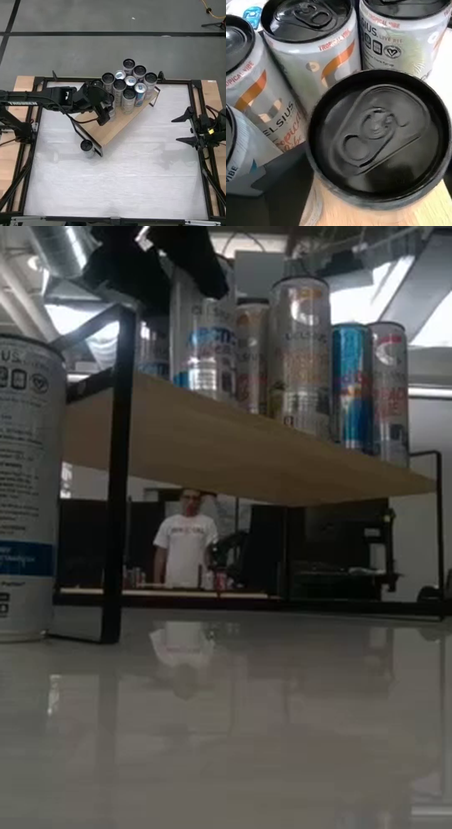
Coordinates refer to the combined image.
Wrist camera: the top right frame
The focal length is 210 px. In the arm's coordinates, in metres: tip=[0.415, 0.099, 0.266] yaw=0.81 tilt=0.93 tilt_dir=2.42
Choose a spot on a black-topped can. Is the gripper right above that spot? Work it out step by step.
Black-topped can: at (378, 146)
Where the gripper would land: (374, 147)
Offset right in the image ≈ 0.000 m
Offset up in the image ≈ -0.009 m
Image right, in the arm's axes = (cos(yaw), sin(yaw)) = (cos(0.81), sin(0.81)) = (0.689, 0.724)
Image up, in the arm's axes = (-sin(yaw), cos(yaw)) = (-0.724, 0.689)
Move = offset right * image right + offset up * image up = 0.000 * (0.689, 0.724) + (-0.009) * (-0.724, 0.689) = (0.007, -0.006) m
New position = tip + move = (0.415, 0.099) + (0.007, -0.006) = (0.422, 0.093) m
Length of the move = sqrt(0.007^2 + (-0.006)^2) = 0.009 m
Lined up (within 0.02 m)? 0.009 < 0.02, so yes
